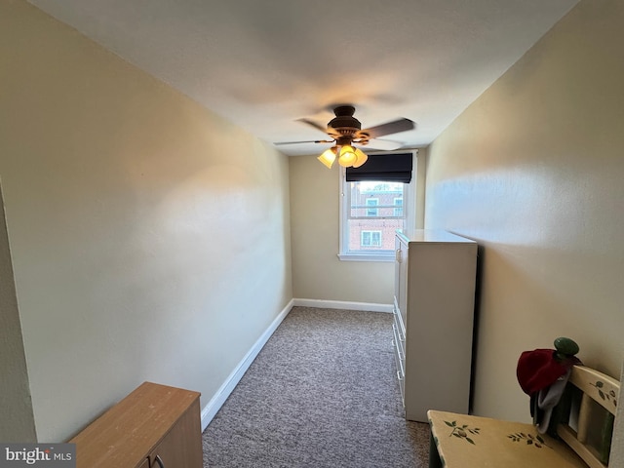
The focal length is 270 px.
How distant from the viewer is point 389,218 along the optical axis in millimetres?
3770

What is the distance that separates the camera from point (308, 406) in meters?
2.11

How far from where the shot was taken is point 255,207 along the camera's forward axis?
2.81m

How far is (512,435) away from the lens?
3.24 feet

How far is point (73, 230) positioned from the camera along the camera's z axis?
3.61 ft

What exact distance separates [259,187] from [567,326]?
256 cm

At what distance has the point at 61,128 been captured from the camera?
1.05 metres

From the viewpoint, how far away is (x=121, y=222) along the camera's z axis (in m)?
1.31

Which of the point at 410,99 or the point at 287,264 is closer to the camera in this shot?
the point at 410,99

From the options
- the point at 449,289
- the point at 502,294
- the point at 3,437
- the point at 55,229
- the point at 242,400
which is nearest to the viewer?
the point at 3,437

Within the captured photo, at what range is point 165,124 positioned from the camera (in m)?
1.58

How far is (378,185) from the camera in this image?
148 inches

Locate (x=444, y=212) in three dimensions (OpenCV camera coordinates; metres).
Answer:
(1.29, -0.21, 2.65)

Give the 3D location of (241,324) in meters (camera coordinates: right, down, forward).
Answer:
(-0.66, 0.84, 2.52)

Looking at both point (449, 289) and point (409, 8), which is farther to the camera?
point (449, 289)

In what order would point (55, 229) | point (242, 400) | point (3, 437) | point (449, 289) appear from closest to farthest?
point (3, 437)
point (55, 229)
point (449, 289)
point (242, 400)

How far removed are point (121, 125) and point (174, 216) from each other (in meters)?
0.55

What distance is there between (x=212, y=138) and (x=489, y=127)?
1.87 metres

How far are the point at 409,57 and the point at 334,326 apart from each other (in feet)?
9.78

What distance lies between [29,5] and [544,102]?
2.00 meters

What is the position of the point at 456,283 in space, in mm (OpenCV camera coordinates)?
(980, 333, 1827)

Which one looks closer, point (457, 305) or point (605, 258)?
point (605, 258)

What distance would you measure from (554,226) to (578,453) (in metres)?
0.78
